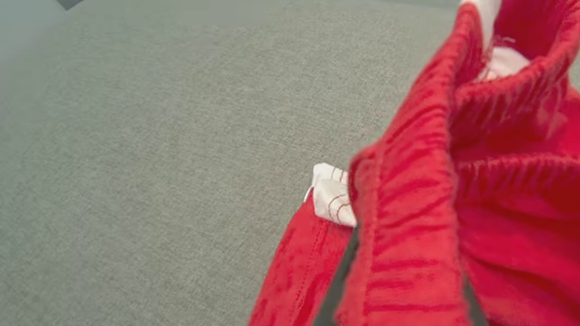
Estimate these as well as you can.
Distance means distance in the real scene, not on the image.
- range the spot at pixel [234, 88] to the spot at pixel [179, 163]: 6.9 cm
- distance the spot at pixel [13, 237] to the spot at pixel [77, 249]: 5.7 cm
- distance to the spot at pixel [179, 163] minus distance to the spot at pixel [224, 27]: -9.3 cm
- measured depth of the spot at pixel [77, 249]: 29.5 cm
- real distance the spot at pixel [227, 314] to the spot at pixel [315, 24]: 23.6 cm
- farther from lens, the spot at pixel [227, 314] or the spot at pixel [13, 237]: the spot at pixel [13, 237]
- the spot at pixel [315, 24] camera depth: 36.5 cm
